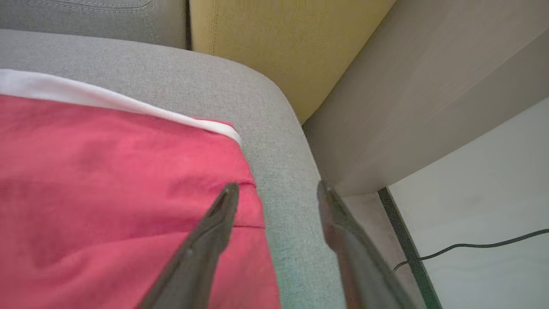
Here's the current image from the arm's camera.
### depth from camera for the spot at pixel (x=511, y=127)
43.7 cm

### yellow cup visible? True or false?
false

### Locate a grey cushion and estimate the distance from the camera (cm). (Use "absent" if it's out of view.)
(x=274, y=142), 22.7 cm

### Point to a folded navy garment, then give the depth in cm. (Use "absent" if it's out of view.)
absent

